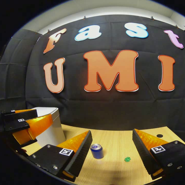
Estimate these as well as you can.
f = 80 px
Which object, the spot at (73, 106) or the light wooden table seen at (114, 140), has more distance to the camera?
the spot at (73, 106)
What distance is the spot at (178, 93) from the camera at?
about 37.7 centimetres
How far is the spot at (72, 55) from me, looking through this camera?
about 57.2 centimetres
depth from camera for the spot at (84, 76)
about 56.0 centimetres
